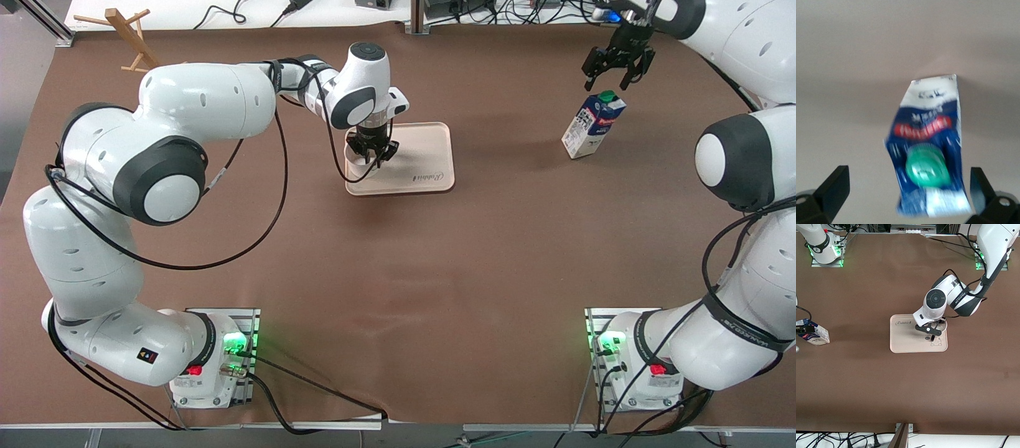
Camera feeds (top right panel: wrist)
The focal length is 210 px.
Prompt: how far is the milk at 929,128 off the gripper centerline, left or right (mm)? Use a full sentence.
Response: Taken left-right from the claw, the milk at 929,128 is located 16 mm right.

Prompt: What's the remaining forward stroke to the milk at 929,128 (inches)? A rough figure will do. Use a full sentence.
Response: Along the gripper's pointing direction, the milk at 929,128 lies ahead of the fingertips by 2 in.

